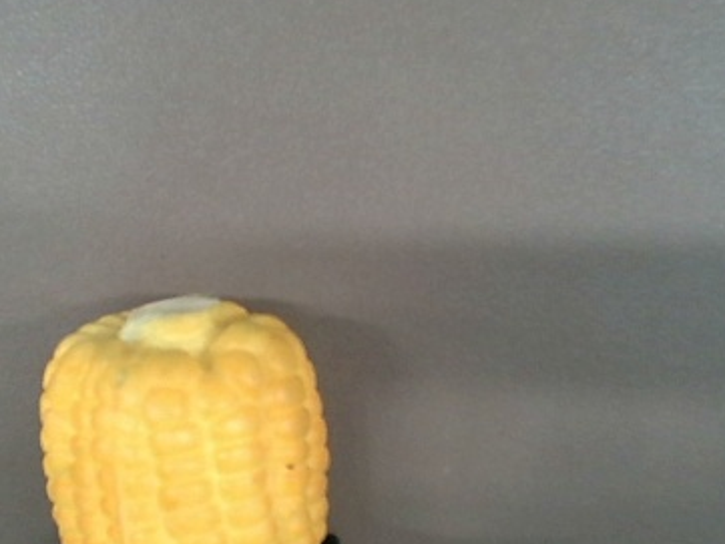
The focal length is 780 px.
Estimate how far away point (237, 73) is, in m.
0.153
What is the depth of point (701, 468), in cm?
16.1
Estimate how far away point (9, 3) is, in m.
0.152
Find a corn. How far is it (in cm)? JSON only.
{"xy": [179, 404], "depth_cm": 11.9}
